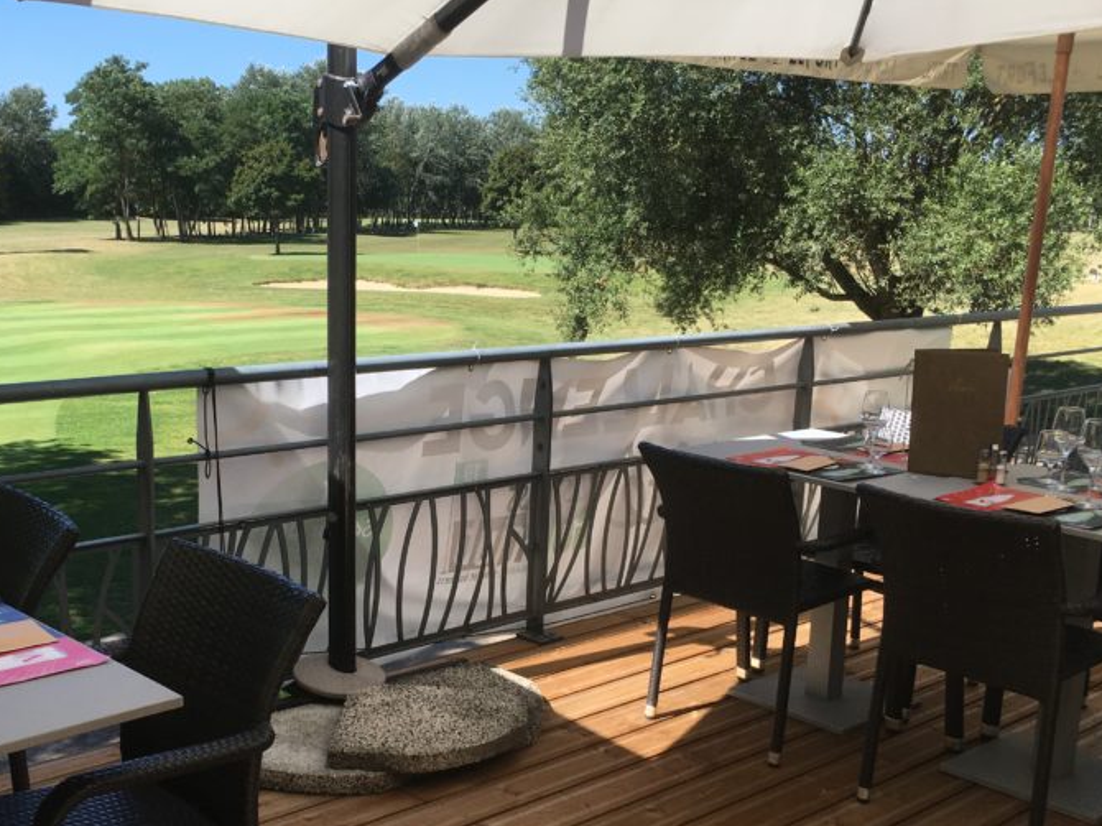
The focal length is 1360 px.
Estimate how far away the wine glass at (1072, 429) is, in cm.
369.7
